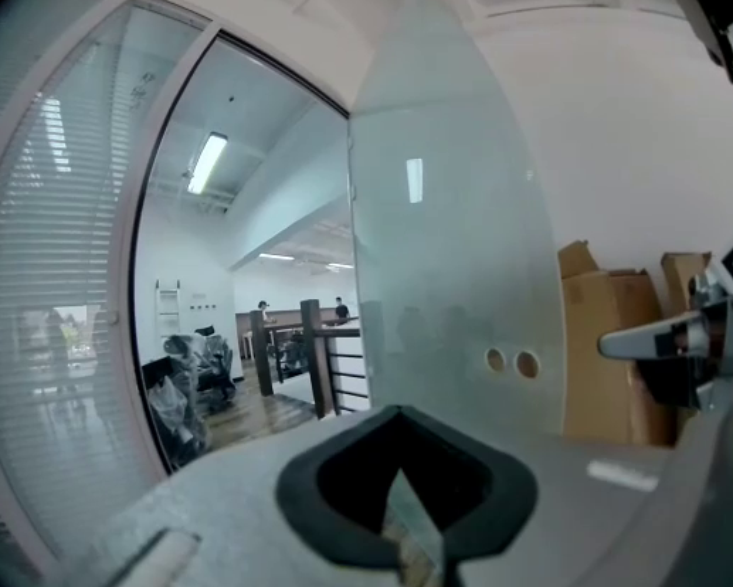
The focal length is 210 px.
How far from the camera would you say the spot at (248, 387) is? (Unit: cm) Somewhere near 290.4 centimetres.
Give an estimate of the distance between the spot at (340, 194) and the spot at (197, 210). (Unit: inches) Roughly 118.1 inches.
